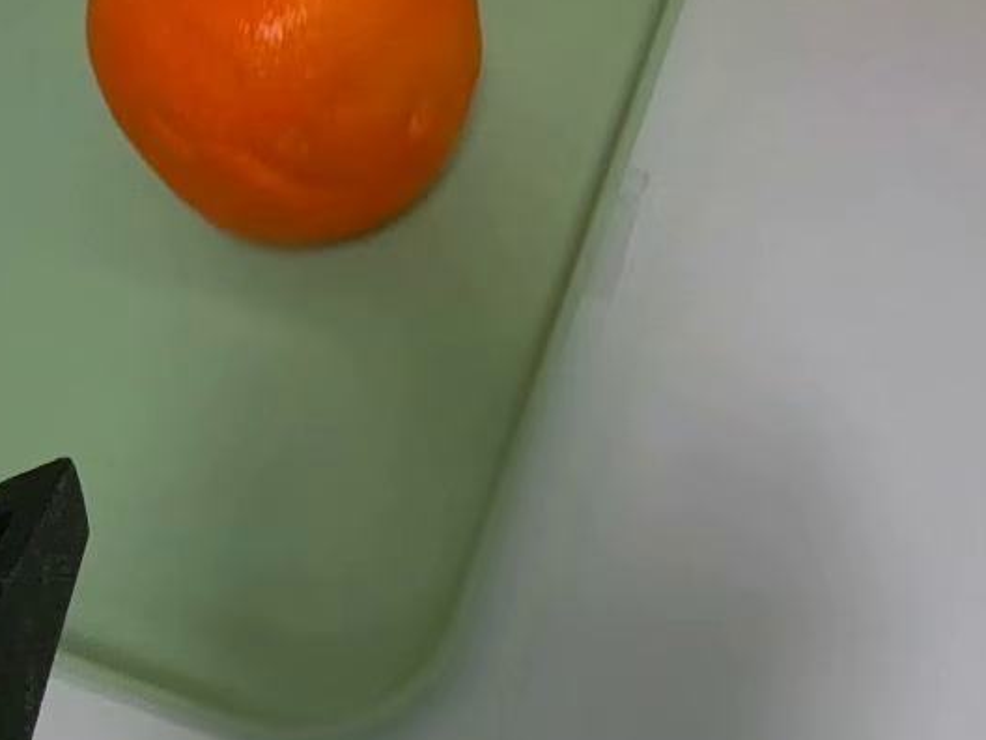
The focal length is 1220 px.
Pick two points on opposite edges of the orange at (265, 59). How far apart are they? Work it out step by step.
Real span ~ 7.1 cm
Edges: (90, 59), (480, 59)
Span in pixels = 480 - 90 = 390 px
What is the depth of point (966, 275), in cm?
24.4
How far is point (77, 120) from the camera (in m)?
0.28
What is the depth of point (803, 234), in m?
0.25
